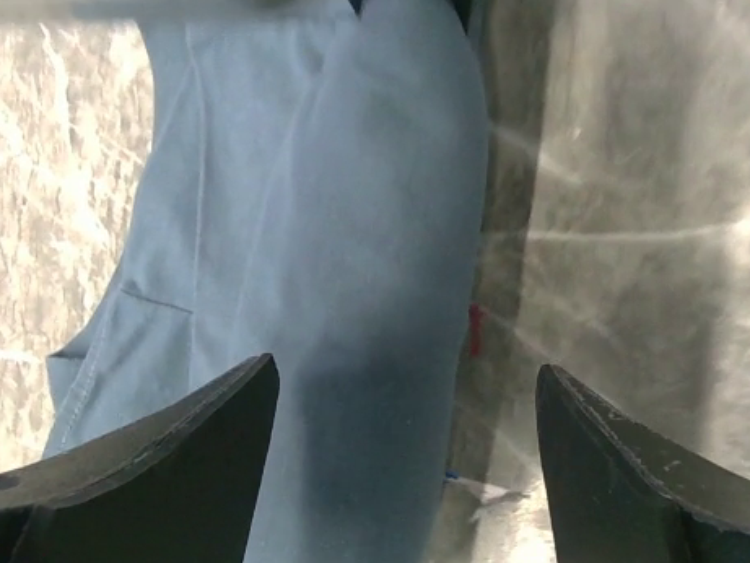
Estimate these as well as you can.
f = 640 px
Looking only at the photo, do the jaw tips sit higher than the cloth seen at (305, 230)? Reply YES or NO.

NO

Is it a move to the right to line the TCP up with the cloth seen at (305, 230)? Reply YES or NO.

NO

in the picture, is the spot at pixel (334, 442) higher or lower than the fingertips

lower

